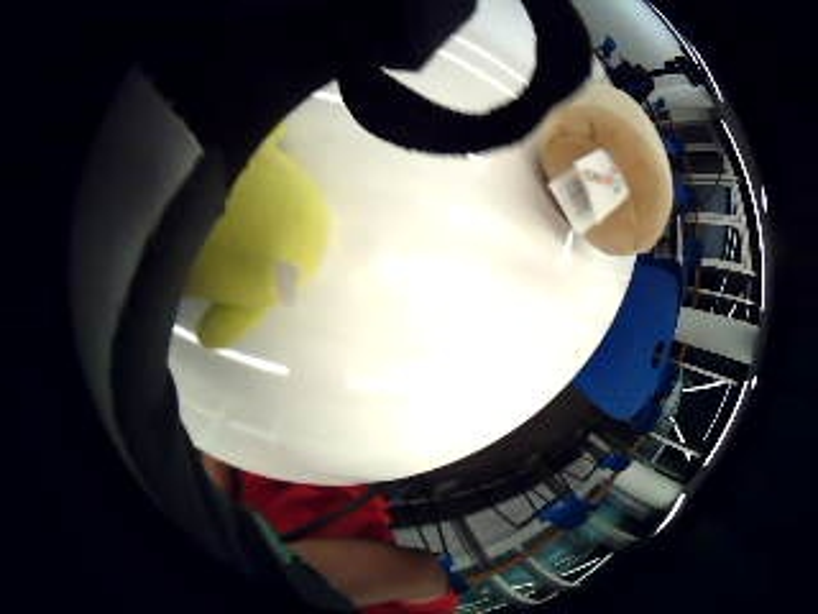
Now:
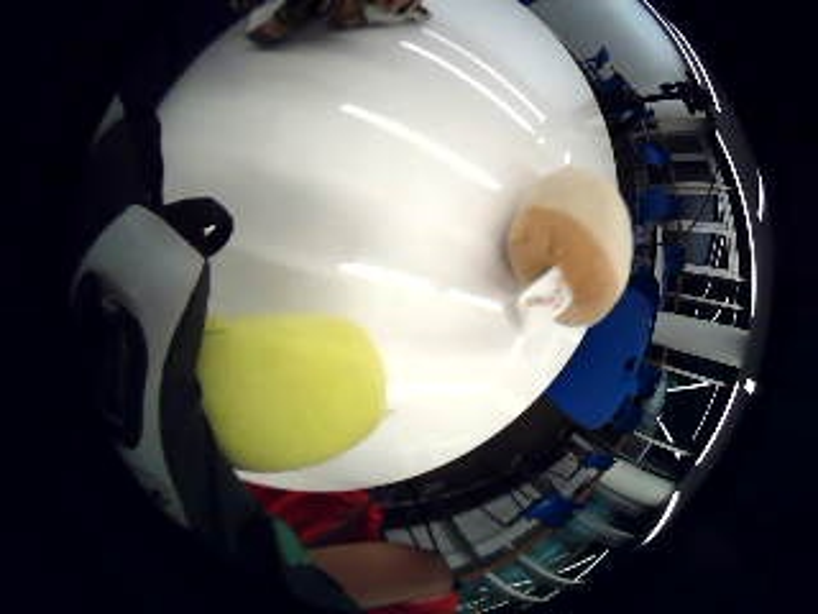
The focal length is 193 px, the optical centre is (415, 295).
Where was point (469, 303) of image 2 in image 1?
[510, 205]
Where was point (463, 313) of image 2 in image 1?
[505, 217]
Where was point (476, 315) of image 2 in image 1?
[520, 226]
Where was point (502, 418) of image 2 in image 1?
[546, 392]
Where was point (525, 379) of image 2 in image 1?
[573, 341]
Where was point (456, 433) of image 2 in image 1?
[493, 408]
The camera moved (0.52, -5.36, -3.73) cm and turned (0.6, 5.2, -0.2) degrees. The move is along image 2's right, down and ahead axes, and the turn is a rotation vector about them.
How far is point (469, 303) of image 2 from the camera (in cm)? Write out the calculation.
In image 1: (510, 205)
Lens distortion: too large to triangulate
Depth by eye ~ 13.5 cm
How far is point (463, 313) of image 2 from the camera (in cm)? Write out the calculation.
In image 1: (505, 217)
Lens distortion: too large to triangulate
Depth by eye ~ 13.5 cm
